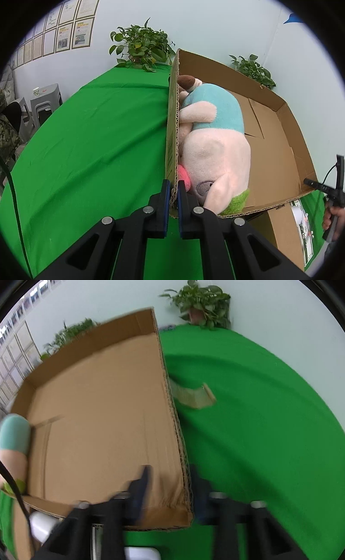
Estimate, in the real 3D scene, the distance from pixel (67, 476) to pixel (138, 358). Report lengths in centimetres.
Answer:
Looks like 20.5 cm.
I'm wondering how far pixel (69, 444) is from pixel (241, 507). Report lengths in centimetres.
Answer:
approx 20.2 cm
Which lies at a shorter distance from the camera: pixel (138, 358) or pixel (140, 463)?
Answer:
That would be pixel (140, 463).
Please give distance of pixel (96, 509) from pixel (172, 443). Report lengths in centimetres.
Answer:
Close to 9.2 cm.
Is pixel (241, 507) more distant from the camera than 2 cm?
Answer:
yes
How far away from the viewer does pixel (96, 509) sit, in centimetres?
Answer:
It's 5.7 cm away.
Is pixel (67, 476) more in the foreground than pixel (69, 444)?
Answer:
yes
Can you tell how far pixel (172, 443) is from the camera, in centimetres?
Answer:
Roughly 13.5 cm from the viewpoint.
